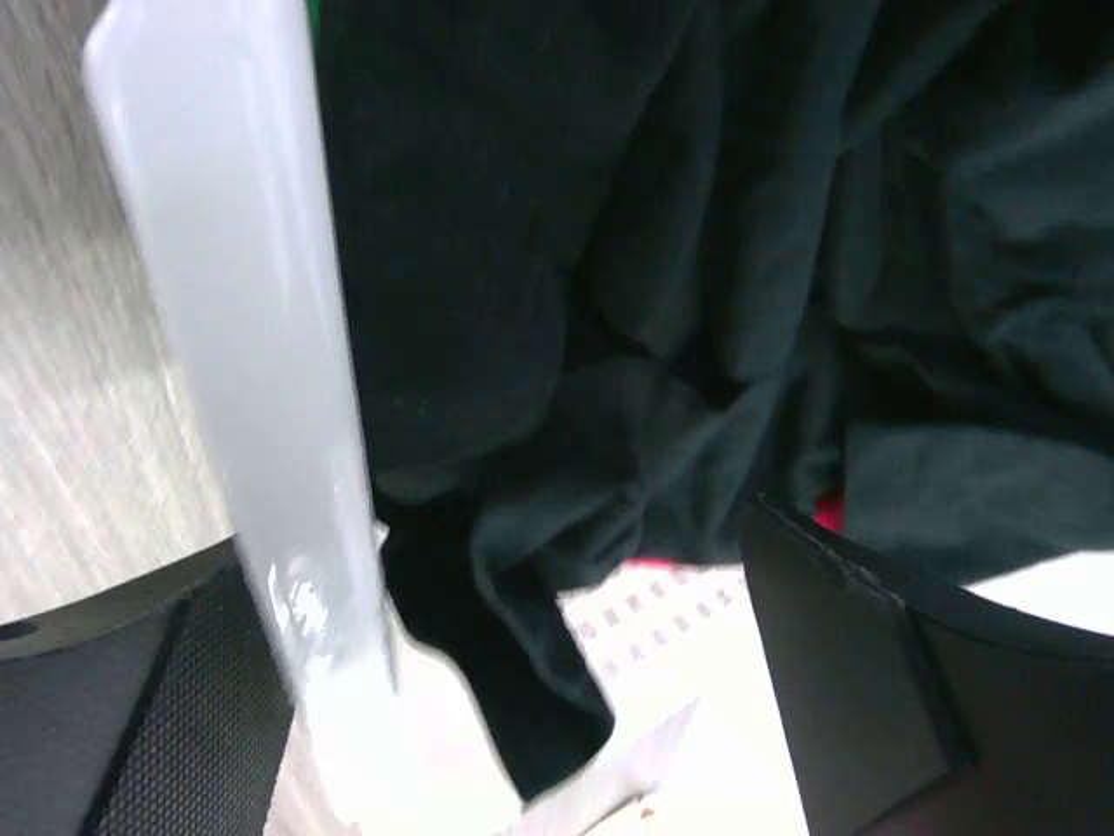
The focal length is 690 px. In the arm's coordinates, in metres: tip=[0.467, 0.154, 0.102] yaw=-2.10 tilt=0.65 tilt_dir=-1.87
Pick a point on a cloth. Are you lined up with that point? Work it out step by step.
Cloth: at (686, 256)
Spot straight below the gripper: (543, 505)
Offset right in the picture ≈ 0.041 m
Offset up in the picture ≈ 0.045 m
Picture right, in the arm's axes = (cos(yaw), sin(yaw)) = (cos(-2.10), sin(-2.10)) = (-0.505, -0.863)
Picture up, in the arm's axes = (-sin(yaw), cos(yaw)) = (0.863, -0.505)
Move = offset right × picture right + offset up × picture up = 0.041 × (-0.505, -0.863) + 0.045 × (0.863, -0.505) = (0.018, -0.058) m
New position = tip + move = (0.467, 0.154) + (0.018, -0.058) = (0.485, 0.096) m
Length of the move = √(0.018² + (-0.058)²) = 0.061 m
Lined up (within 0.02 m)? 0.061 ≥ 0.02, so no
